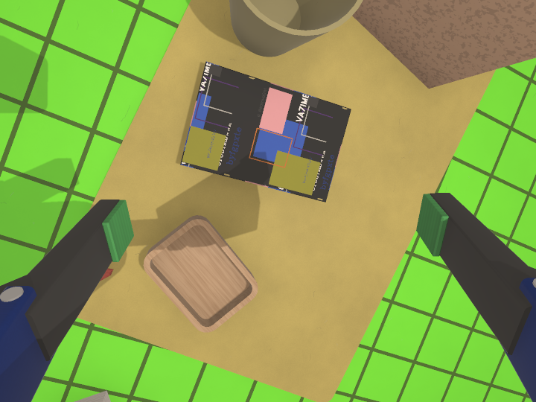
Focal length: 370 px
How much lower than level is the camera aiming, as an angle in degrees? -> 76 deg
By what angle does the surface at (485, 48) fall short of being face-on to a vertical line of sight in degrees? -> 90 deg
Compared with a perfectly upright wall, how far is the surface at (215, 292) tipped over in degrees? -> 90 deg
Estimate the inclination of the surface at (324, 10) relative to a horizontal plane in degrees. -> 82 deg
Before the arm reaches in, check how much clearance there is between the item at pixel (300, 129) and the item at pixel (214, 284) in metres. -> 0.037 meters
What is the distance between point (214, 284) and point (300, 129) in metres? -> 0.147 meters
